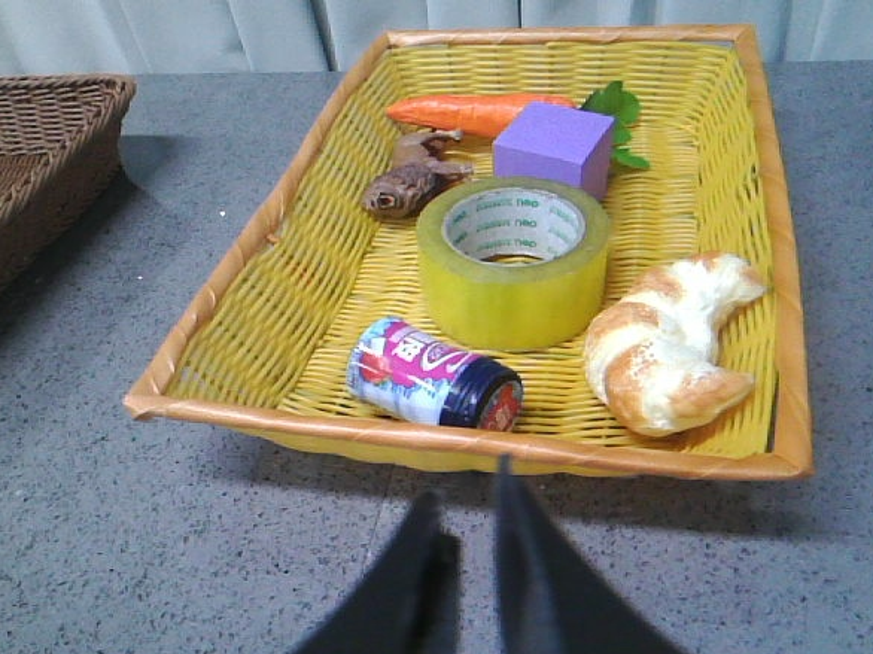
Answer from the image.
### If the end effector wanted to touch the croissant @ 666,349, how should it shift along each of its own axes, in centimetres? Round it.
Shift 9 centimetres to the right, 5 centimetres down and 21 centimetres forward.

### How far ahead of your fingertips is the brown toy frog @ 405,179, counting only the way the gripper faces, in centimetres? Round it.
About 41 centimetres.

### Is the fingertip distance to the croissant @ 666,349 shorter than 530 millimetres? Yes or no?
Yes

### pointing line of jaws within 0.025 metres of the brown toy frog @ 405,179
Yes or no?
No

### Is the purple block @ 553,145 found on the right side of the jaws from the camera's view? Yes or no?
Yes

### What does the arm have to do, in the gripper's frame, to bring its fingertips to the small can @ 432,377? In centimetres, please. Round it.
The fingertips will meet the small can @ 432,377 after a gripper-frame move of 2 centimetres to the left, 7 centimetres down and 22 centimetres forward.

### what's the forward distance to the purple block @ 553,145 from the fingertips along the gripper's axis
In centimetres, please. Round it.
Something like 37 centimetres.

